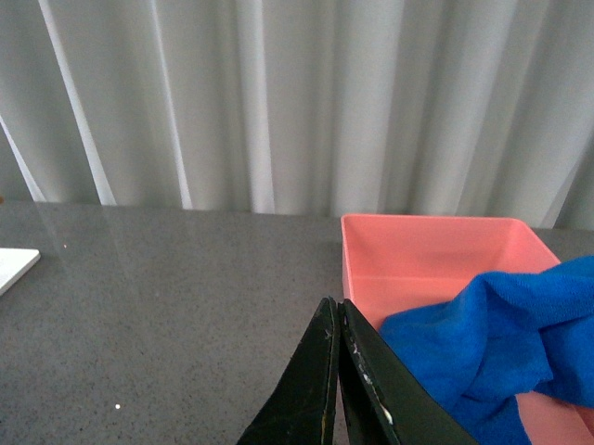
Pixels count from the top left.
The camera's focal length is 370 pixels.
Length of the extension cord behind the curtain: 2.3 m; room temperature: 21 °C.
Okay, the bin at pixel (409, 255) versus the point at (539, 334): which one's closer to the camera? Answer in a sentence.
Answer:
In the depth comparison of the bin at pixel (409, 255) and the point at (539, 334), the closer one is the point at (539, 334).
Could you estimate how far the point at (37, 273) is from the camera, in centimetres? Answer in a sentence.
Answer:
From the viewpoint of this photo, the point at (37, 273) is 55.1 centimetres away.
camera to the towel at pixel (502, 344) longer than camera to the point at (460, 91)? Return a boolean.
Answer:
false
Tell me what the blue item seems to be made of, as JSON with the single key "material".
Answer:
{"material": "fabric"}
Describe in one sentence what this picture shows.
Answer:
A dark gripper reaches over a grey surface toward a salmon-pink bin with a crumpled blue cloth in and over it, in front of a pale grey curtain.
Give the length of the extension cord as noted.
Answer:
The extension cord is noted as 2.3 m long.
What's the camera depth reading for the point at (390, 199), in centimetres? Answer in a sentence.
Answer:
Along the camera's viewing axis, the point at (390, 199) is 70.8 centimetres out.
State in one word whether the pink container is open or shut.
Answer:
Open
